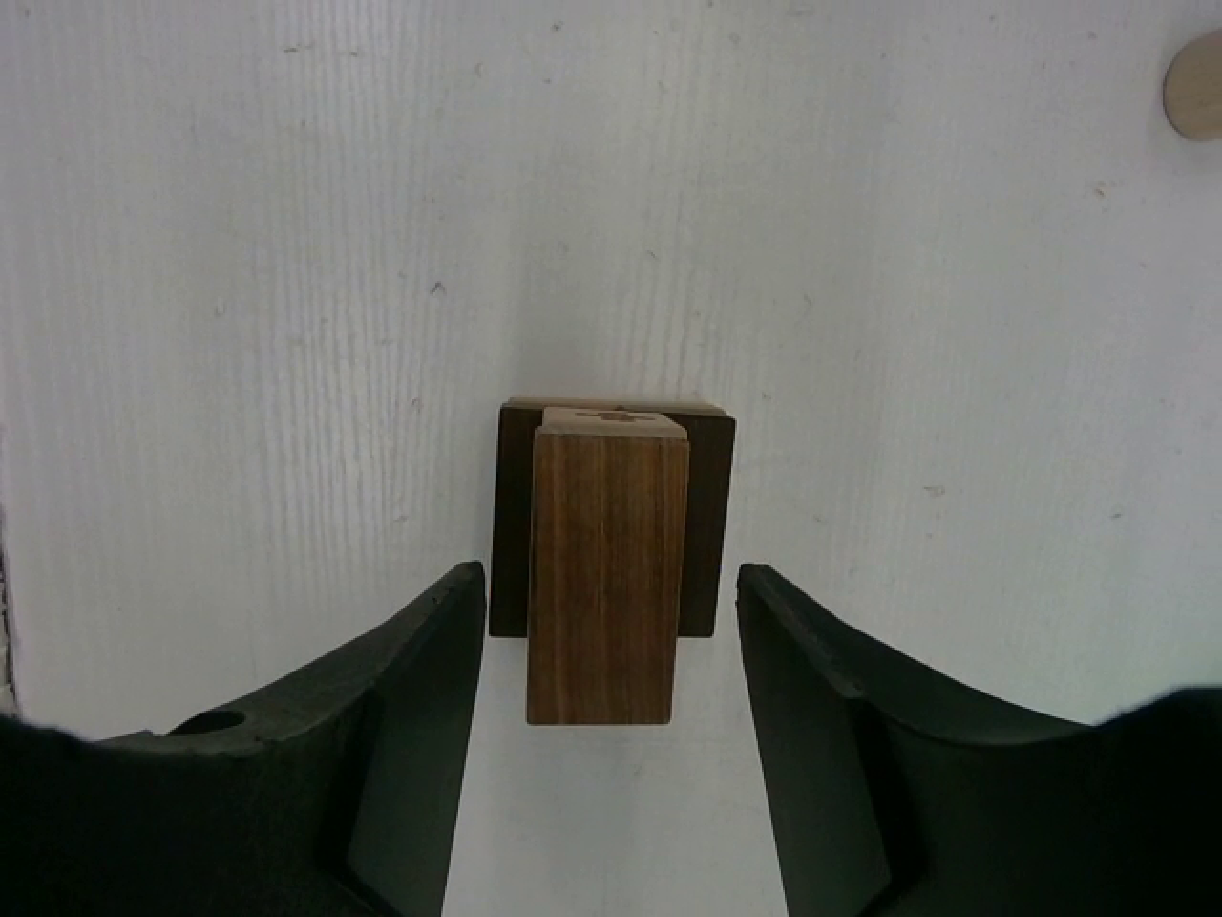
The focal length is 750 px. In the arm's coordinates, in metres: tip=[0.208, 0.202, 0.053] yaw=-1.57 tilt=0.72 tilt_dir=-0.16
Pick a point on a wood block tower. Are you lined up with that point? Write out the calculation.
Wood block tower: at (608, 574)
Going straight down, the gripper lands at: (619, 560)
Gap right in the image ≈ -0.003 m
Gap up in the image ≈ -0.002 m
Image right, in the arm's axes = (cos(yaw), sin(yaw)) = (cos(-1.57), sin(-1.57)) = (0.001, -1.000)
Image up, in the arm's axes = (-sin(yaw), cos(yaw)) = (1.000, 0.001)
Move = gap right · image right + gap up · image up = -0.003 · (0.001, -1.000) + (-0.002) · (1.000, 0.001) = (-0.002, 0.003) m
Goal = tip + move = (0.208, 0.202) + (-0.002, 0.003) = (0.206, 0.205) m
Length of the move = √((-0.002)² + 0.003²) = 0.004 m
Lined up (within 0.02 m)? 0.004 < 0.02, so yes
